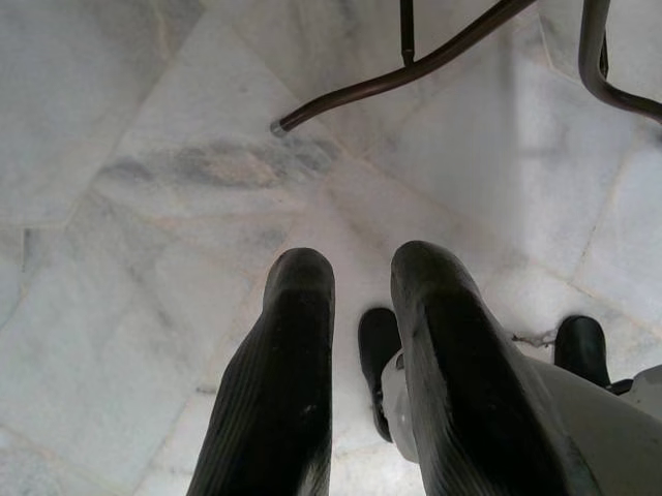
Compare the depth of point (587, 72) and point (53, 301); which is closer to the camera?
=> Point (587, 72).
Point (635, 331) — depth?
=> 0.623 m.
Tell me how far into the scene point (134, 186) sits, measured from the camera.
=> 0.658 m.
